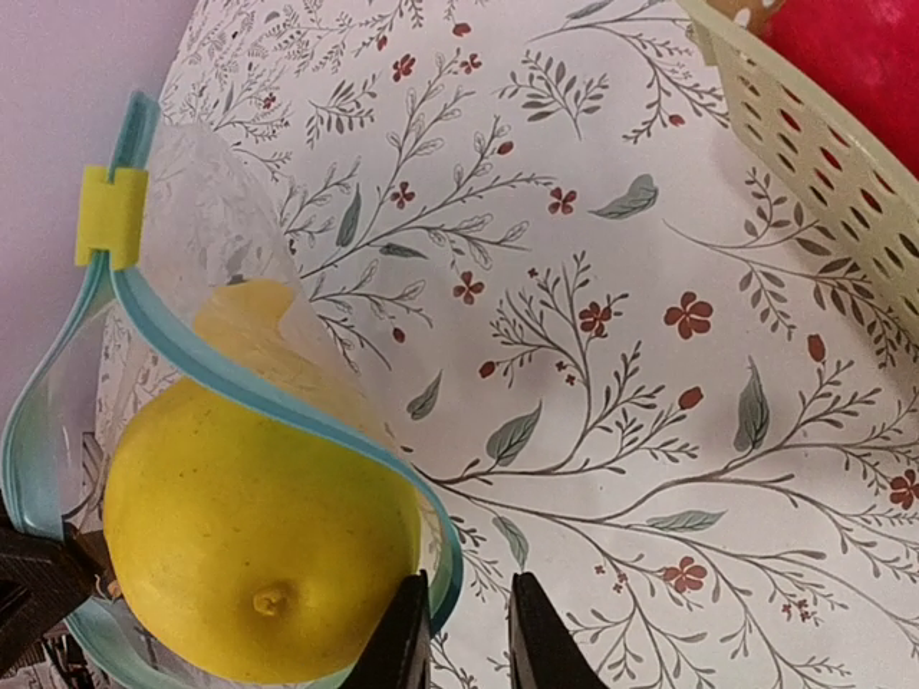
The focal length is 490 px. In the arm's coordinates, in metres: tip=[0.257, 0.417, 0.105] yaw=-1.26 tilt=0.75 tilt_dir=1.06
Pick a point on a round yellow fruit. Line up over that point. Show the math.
Round yellow fruit: pixel (263, 544)
Spot straight below the gripper: (468, 592)
Gap right in the picture ≈ -0.021 m
Gap up in the picture ≈ 0.016 m
Picture right, in the arm's axes = (cos(yaw), sin(yaw)) = (cos(-1.26), sin(-1.26)) = (0.306, -0.952)
Picture up, in the arm's axes = (-sin(yaw), cos(yaw)) = (0.952, 0.306)
Move = gap right · picture right + gap up · picture up = -0.021 · (0.306, -0.952) + 0.016 · (0.952, 0.306) = (0.009, 0.025) m
Target = tip + move = (0.257, 0.417) + (0.009, 0.025) = (0.266, 0.442) m
Length of the move = √(0.009² + 0.025²) = 0.027 m
Lined up before the move (within 0.02 m)? 0.027 ≥ 0.02, so no
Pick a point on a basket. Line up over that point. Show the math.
Basket: pixel (830, 161)
Spot straight below the gripper: (468, 592)
Gap right in the picture ≈ 0.083 m
Gap up in the picture ≈ 0.096 m
Picture right, in the arm's axes = (cos(yaw), sin(yaw)) = (cos(-1.26), sin(-1.26)) = (0.306, -0.952)
Picture up, in the arm's axes = (-sin(yaw), cos(yaw)) = (0.952, 0.306)
Move = gap right · picture right + gap up · picture up = 0.083 · (0.306, -0.952) + 0.096 · (0.952, 0.306) = (0.117, -0.050) m
Target = tip + move = (0.257, 0.417) + (0.117, -0.050) = (0.374, 0.367) m
Length of the move = √(0.117² + (-0.050)²) = 0.127 m
Lined up before the move (within 0.02 m)? 0.127 ≥ 0.02, so no
